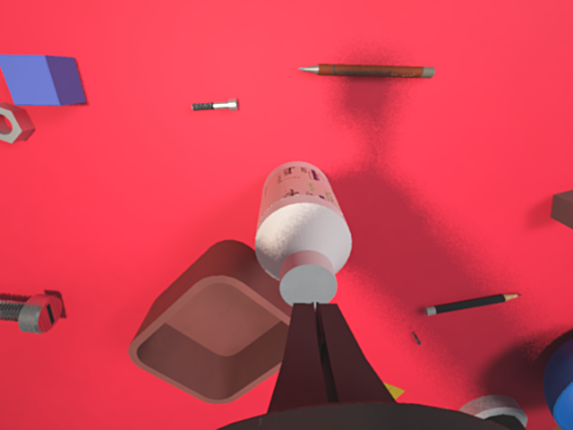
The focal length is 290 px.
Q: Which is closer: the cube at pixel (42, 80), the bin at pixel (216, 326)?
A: cube
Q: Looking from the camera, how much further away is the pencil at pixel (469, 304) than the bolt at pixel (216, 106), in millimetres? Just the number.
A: 95
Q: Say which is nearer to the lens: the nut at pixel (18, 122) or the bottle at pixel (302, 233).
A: bottle
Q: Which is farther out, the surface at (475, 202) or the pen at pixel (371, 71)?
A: surface at (475, 202)
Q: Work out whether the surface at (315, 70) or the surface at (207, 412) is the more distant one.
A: surface at (207, 412)
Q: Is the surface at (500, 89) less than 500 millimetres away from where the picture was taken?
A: yes
